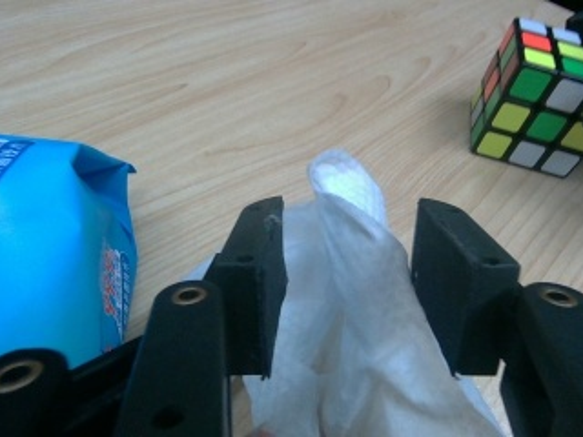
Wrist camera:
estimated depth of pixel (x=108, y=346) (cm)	10.8
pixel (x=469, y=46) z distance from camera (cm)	30.5
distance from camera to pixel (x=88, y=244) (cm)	10.1
